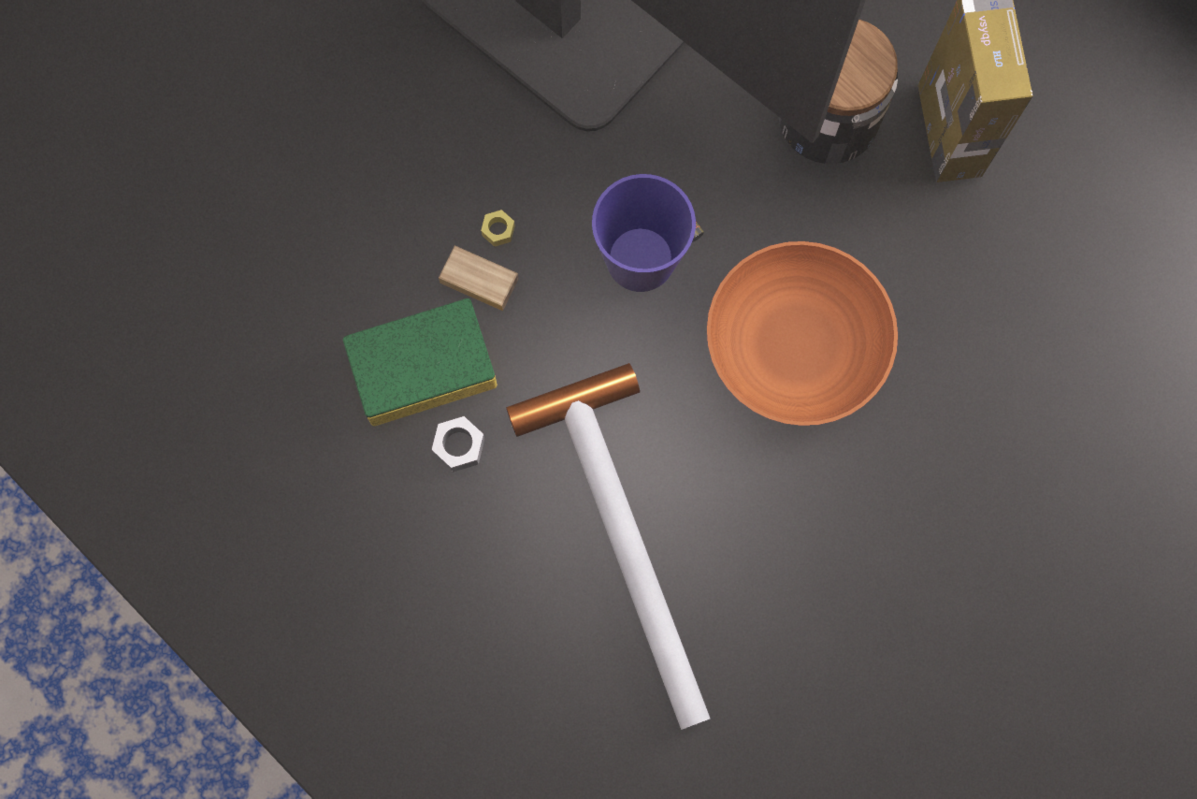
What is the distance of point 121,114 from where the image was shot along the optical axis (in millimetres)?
1458

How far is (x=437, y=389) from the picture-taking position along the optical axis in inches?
53.59

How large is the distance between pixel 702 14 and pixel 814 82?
11.0cm

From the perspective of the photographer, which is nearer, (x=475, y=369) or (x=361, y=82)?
(x=475, y=369)

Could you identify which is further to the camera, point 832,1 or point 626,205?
point 626,205

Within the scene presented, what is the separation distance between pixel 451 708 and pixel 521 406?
0.253 meters

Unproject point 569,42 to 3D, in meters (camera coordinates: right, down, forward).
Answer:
(-0.025, -0.316, 1.465)

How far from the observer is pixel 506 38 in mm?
1466

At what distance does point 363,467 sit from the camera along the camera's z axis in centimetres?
138.5

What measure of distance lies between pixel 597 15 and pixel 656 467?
1.347ft

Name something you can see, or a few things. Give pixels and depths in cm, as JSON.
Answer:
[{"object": "bowl", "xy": [801, 333], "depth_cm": 141.0}, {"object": "block", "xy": [478, 278], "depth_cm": 140.6}]

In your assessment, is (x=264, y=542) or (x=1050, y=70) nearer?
(x=264, y=542)

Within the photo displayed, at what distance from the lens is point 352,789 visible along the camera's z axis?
132.4 centimetres

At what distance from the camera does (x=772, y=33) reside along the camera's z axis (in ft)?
4.017

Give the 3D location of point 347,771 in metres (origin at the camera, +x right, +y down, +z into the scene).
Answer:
(-0.202, 0.299, 1.328)

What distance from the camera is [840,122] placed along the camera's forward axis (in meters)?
1.356

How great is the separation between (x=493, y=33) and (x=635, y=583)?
19.92 inches

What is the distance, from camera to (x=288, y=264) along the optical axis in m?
1.427
